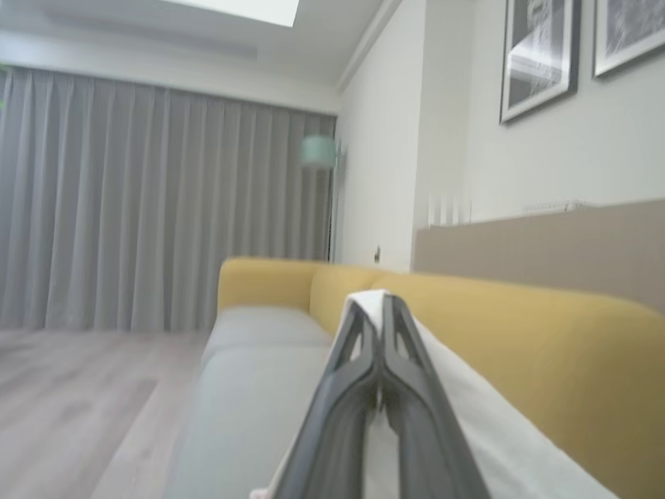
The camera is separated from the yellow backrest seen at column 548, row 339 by 26.2 in.
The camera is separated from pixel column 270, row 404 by 37.4 in.
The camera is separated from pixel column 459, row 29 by 82.4 in.
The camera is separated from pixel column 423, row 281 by 50.9 in.
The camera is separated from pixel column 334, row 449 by 2.5 in.
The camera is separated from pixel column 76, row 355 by 105.1 in.
